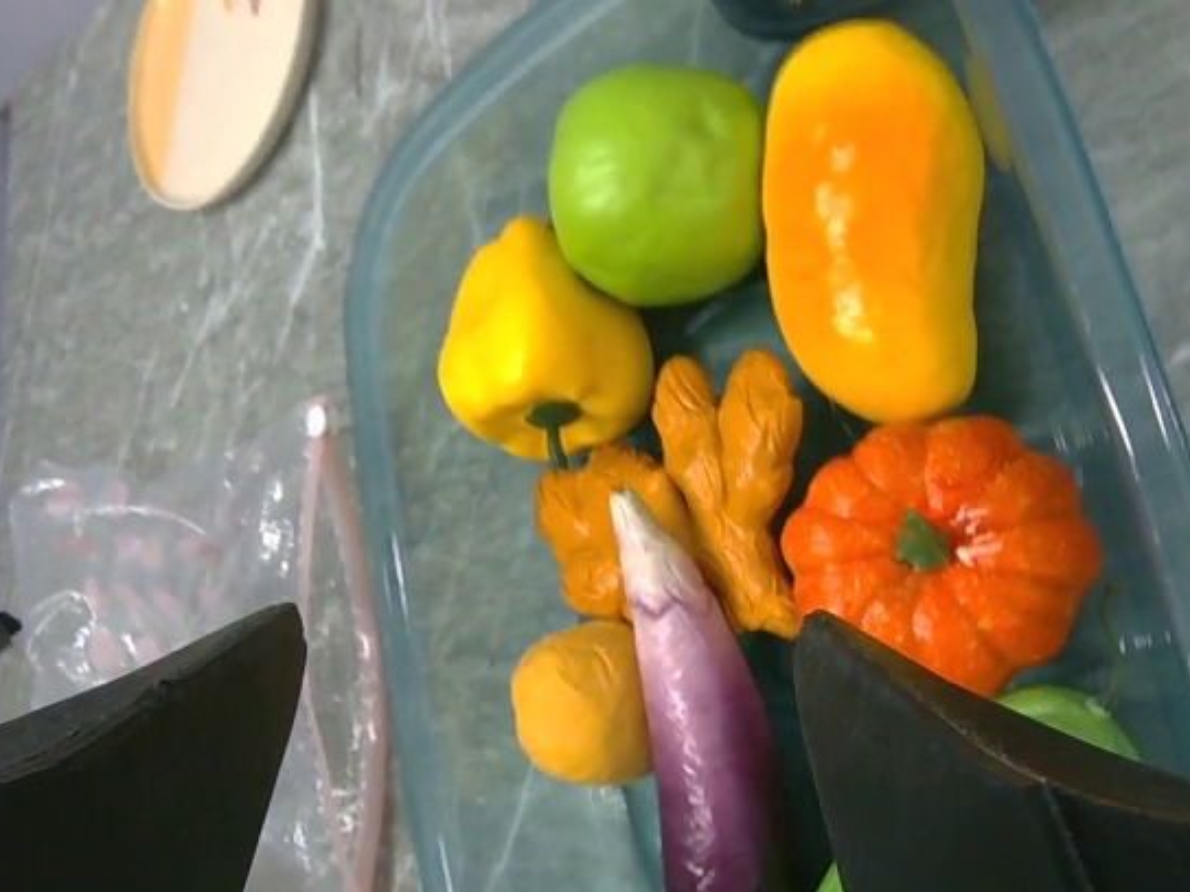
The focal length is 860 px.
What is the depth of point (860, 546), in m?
0.232
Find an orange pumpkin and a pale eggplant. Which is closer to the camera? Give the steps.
Orange pumpkin: at (943, 538), depth ≈ 22.0 cm
Pale eggplant: at (724, 812), depth ≈ 26.5 cm
Comparison: 22.0 < 26.5
Answer: orange pumpkin
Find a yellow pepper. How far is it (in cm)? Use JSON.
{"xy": [544, 360], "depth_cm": 29.2}
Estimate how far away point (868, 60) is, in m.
0.242
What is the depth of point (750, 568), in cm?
27.5
